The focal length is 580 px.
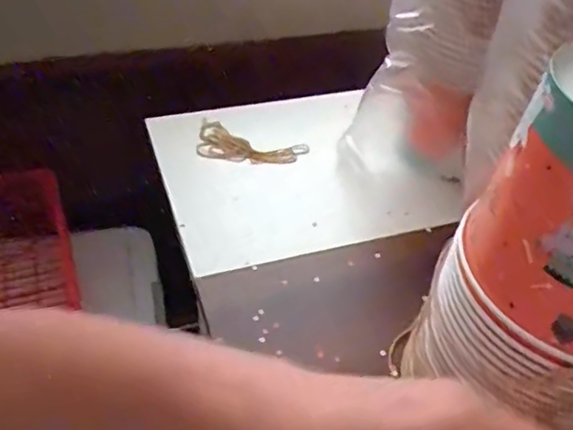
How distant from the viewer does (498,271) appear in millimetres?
351

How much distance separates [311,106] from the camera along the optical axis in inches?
31.45

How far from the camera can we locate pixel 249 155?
2.275 ft

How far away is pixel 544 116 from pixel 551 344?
0.132 metres

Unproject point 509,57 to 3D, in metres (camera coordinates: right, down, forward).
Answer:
(0.188, -0.133, 0.486)

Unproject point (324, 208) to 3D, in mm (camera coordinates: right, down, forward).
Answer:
(44, -7, 679)

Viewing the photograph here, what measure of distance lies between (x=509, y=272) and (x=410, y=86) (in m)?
0.329

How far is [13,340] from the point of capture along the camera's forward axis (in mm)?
298

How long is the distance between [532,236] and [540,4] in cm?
22.3

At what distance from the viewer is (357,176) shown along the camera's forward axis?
692 mm

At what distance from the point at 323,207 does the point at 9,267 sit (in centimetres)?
34.2

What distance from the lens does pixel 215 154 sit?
0.691 m

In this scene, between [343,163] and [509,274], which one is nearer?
[509,274]

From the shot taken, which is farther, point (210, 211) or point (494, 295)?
point (210, 211)

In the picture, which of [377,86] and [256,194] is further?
[256,194]

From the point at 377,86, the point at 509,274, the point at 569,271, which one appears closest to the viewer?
the point at 569,271

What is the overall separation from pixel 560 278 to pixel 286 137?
0.522 meters

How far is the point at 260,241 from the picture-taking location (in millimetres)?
697

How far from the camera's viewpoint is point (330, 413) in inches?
8.28

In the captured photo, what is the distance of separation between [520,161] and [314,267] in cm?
27.9

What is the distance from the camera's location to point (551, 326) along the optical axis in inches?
12.98

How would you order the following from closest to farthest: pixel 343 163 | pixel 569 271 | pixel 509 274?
pixel 569 271
pixel 509 274
pixel 343 163

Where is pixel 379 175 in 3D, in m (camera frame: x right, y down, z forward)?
(0.110, -0.047, 0.686)
